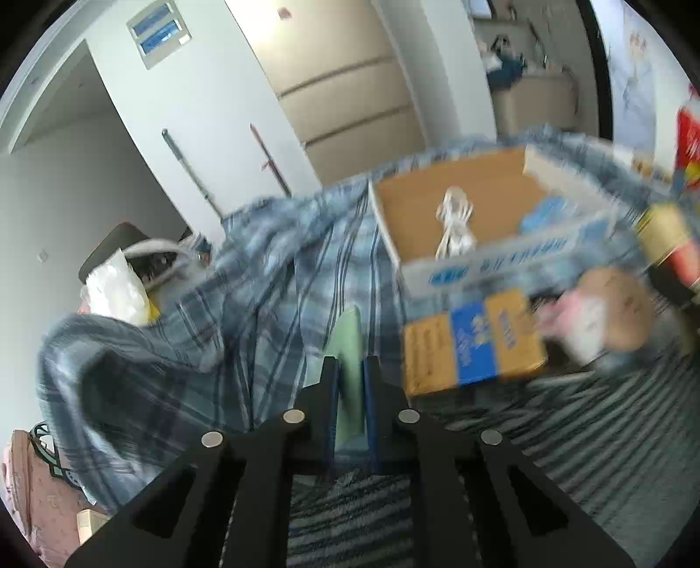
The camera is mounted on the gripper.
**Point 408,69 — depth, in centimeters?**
About 116.2 centimeters.

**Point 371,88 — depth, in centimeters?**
About 86.2 centimeters.

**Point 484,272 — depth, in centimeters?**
About 20.2 centimeters.

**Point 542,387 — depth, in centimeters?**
About 12.6 centimeters.

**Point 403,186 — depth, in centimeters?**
About 32.8 centimeters.

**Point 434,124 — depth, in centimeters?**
About 131.8 centimeters.

